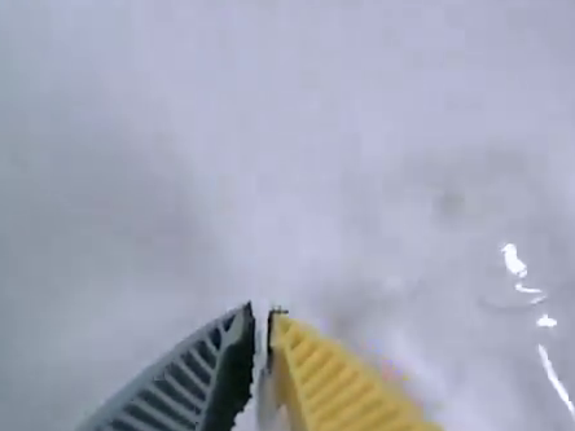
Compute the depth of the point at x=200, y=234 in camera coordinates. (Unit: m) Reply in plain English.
The camera is separated from the point at x=200, y=234 by 0.148 meters.
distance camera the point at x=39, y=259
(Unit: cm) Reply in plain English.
The point at x=39, y=259 is at a depth of 15.3 centimeters.
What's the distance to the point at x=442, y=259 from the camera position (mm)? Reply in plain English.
The z-distance from the camera to the point at x=442, y=259 is 146 millimeters.
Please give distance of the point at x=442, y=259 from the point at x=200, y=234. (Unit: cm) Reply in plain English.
Straight-line distance, the point at x=442, y=259 to the point at x=200, y=234: 6.1 centimeters.
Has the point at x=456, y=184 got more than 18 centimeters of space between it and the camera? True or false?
False
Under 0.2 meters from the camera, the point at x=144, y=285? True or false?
True
